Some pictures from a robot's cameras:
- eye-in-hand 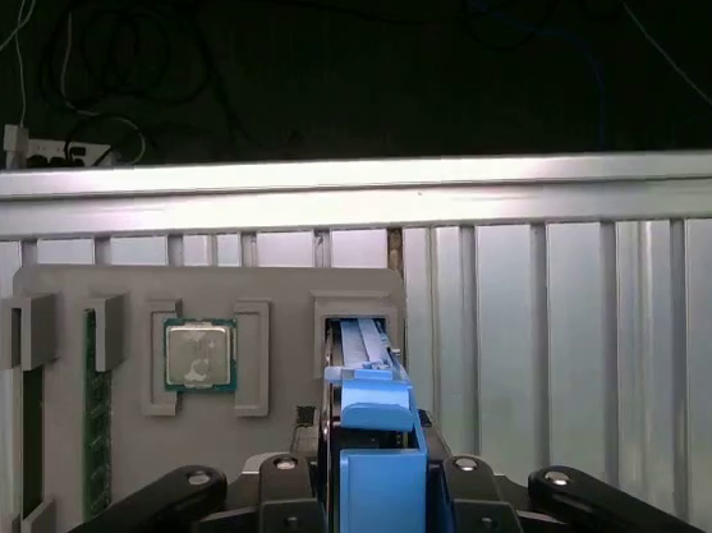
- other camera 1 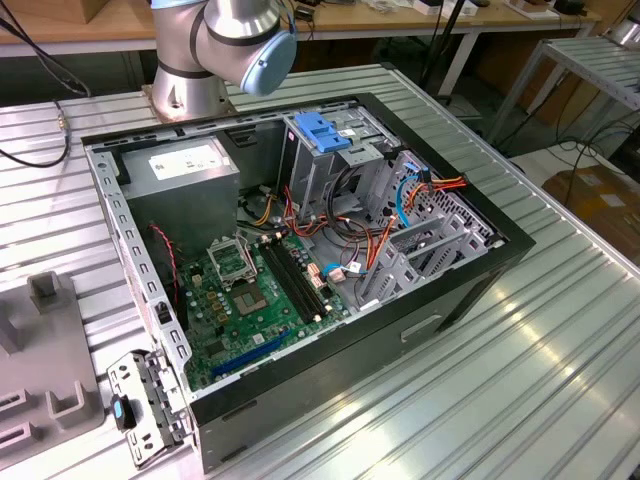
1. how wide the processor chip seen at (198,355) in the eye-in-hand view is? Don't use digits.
four centimetres
